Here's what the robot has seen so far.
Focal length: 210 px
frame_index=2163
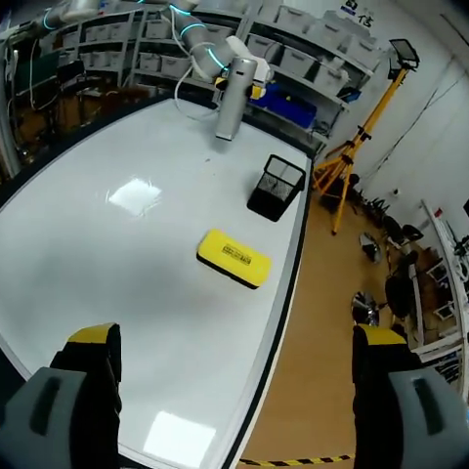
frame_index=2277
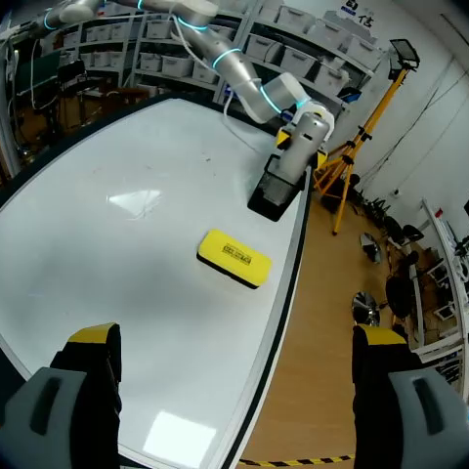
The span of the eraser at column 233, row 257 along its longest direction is 4.5 inches.
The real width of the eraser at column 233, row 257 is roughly 2.1 inches.
